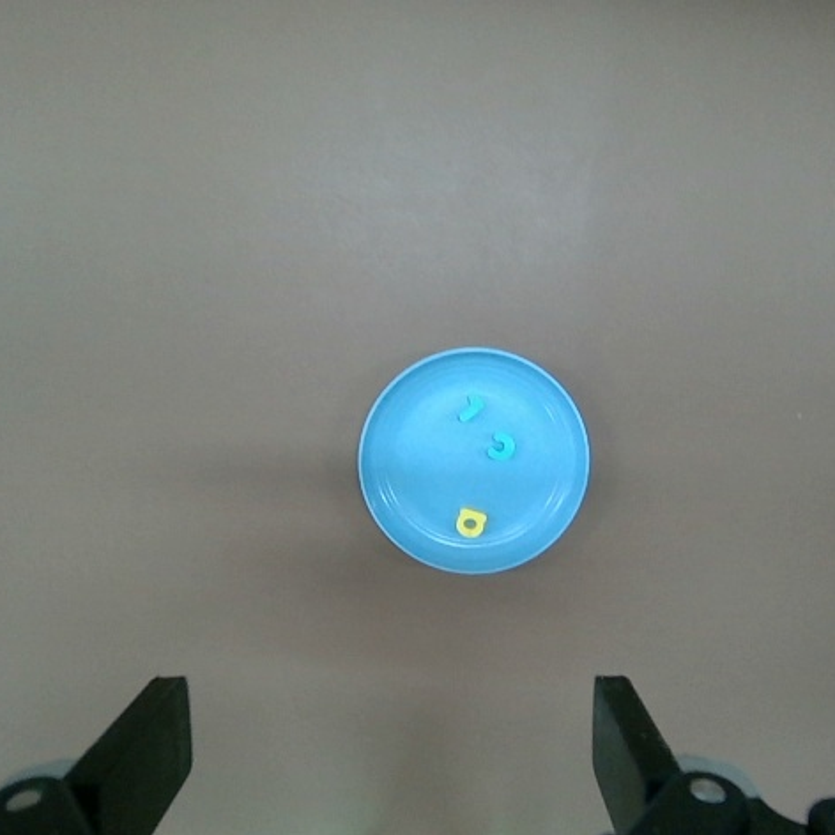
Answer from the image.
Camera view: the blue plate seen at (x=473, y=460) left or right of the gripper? Measured against the claw, the blue plate seen at (x=473, y=460) lies right.
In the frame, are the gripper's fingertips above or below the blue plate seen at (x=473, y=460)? In the frame, the gripper's fingertips are below the blue plate seen at (x=473, y=460).
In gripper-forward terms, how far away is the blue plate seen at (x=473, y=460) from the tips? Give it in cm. Moving straight along its axis, the tool tip reaches the level of the blue plate seen at (x=473, y=460) after 44.4cm.
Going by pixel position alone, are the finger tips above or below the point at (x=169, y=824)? The finger tips appear above the point at (x=169, y=824) in the frame.
